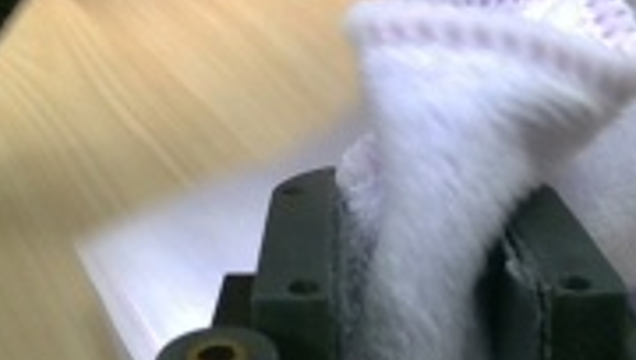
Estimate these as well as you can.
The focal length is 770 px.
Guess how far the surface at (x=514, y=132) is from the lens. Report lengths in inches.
3.7 inches

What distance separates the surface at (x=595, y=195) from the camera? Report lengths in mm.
126 millimetres

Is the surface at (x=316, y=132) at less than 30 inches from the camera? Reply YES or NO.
YES

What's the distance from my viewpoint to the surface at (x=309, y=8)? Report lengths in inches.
12.7 inches

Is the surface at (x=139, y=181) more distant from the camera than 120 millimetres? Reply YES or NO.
YES

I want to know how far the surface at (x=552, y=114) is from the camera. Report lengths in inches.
3.7 inches

